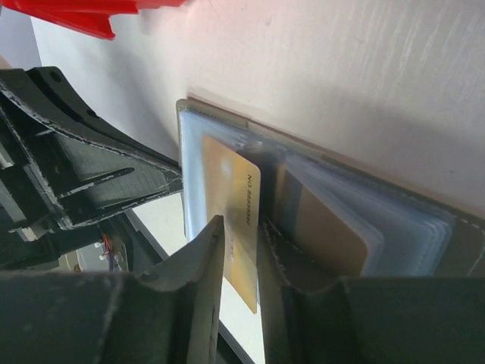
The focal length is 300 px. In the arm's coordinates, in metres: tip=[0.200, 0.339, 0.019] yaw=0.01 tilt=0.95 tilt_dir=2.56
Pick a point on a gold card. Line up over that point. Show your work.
Gold card: at (231, 177)
Spot straight below the gripper: (240, 220)
Offset right in the picture ≈ 0.000 m
Offset up in the picture ≈ 0.024 m
Picture right, in the arm's axes = (cos(yaw), sin(yaw)) = (cos(0.01), sin(0.01)) = (1.000, 0.010)
Picture up, in the arm's axes = (-sin(yaw), cos(yaw)) = (-0.010, 1.000)
Move = offset right · picture right + offset up · picture up = 0.000 · (1.000, 0.010) + 0.024 · (-0.010, 1.000) = (0.000, 0.024) m
Goal = tip + move = (0.200, 0.339) + (0.000, 0.024) = (0.200, 0.363) m
Length of the move = √(0.000² + 0.024²) = 0.024 m
Lined up to begin with (within 0.02 m)? 0.024 ≥ 0.02, so no
